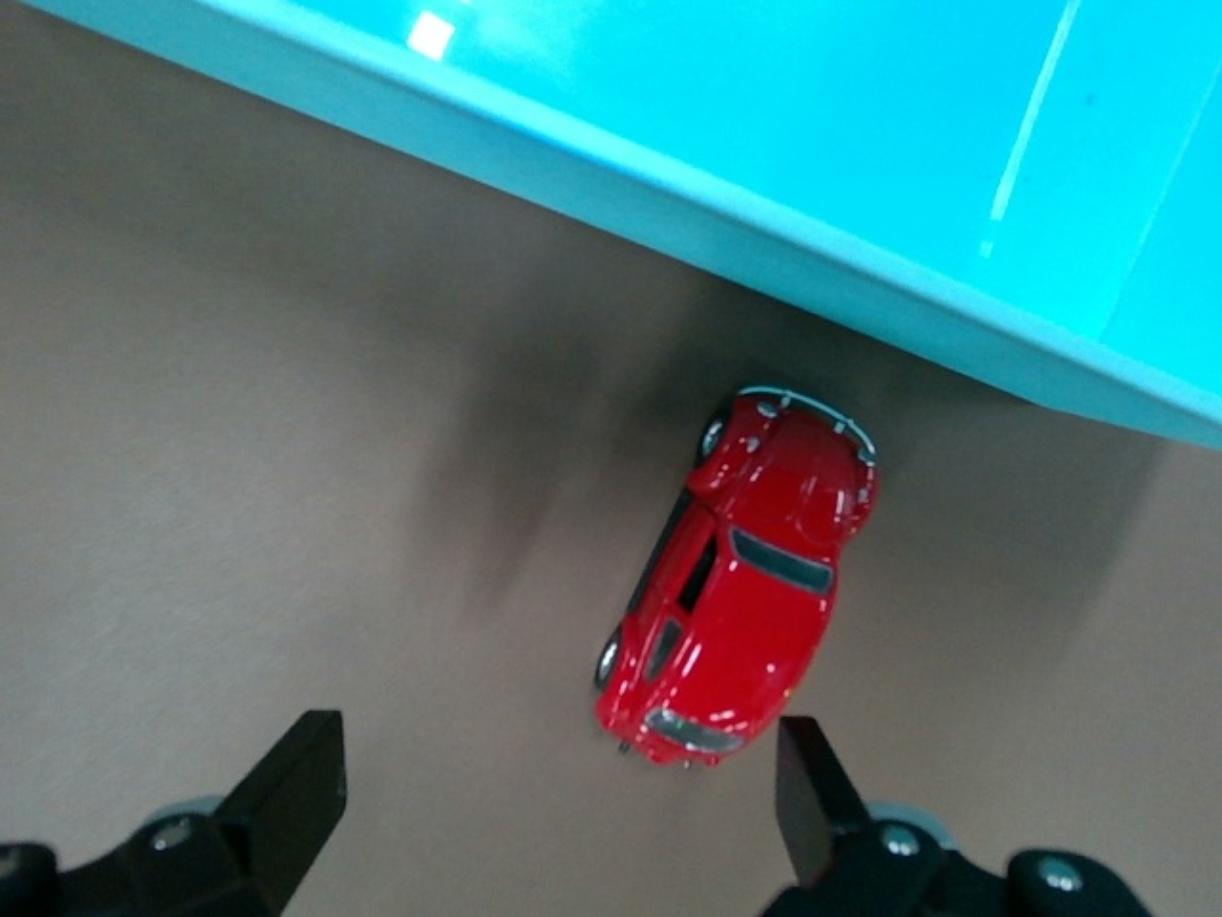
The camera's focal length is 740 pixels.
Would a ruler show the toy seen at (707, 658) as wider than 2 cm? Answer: yes
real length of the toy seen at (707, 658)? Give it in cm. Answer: ~10.9 cm
